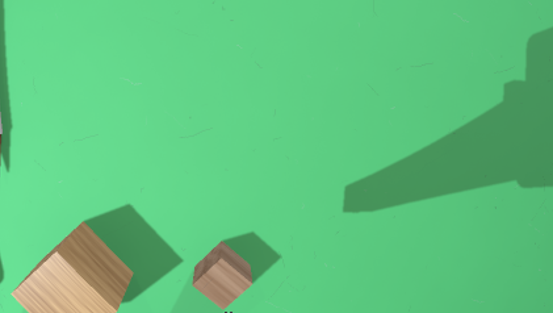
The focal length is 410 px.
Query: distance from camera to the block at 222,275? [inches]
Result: Somewhere near 7.2 inches.
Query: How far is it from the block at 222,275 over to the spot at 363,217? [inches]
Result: I'd say 3.0 inches.
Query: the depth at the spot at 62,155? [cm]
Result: Roughly 18.1 centimeters from the viewpoint.
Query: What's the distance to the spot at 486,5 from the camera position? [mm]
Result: Somewhere near 192 millimeters.
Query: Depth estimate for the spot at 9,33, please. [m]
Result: The camera is 0.165 meters from the spot at 9,33.
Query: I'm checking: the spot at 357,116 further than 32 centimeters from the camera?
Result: No
